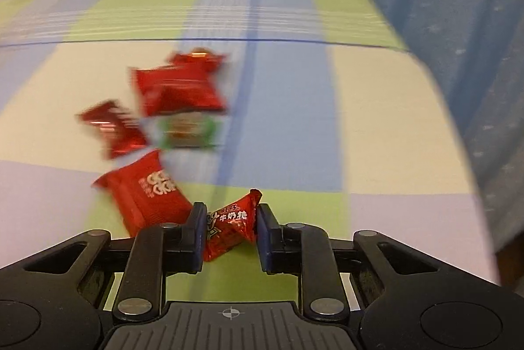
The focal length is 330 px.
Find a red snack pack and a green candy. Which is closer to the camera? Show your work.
Red snack pack: pixel (148, 193), depth ~ 14.9 cm
Green candy: pixel (189, 131), depth ~ 21.6 cm
Compare the depths: 14.9 < 21.6
Answer: red snack pack
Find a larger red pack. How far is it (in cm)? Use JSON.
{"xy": [176, 89], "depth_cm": 22.7}
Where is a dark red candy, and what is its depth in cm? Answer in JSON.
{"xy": [112, 128], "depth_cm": 21.5}
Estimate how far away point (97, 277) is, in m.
0.074
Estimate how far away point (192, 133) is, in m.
0.215
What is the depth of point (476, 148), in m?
0.801
